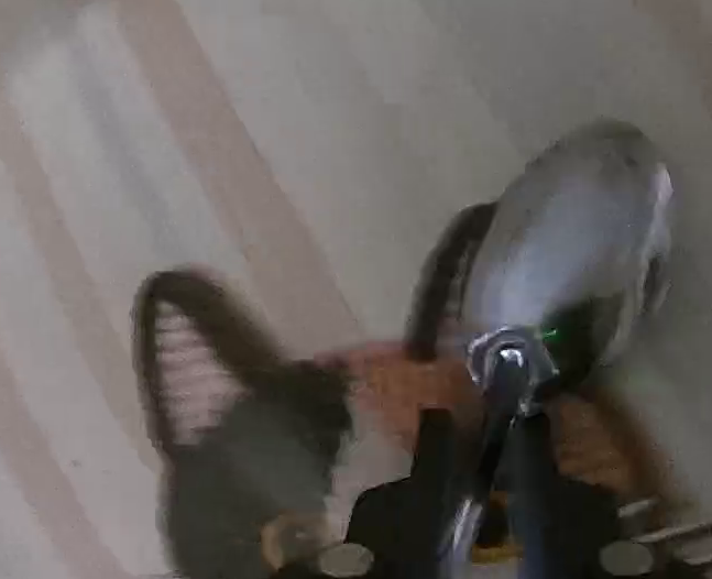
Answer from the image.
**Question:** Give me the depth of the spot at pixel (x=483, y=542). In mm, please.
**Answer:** It's 124 mm away.

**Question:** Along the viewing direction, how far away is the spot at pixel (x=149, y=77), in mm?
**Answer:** 136 mm.

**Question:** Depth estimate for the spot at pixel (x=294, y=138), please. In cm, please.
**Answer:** Depth: 13.1 cm.

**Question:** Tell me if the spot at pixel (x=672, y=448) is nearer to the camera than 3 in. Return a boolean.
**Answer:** False

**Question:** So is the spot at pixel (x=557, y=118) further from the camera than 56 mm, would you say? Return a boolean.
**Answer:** True

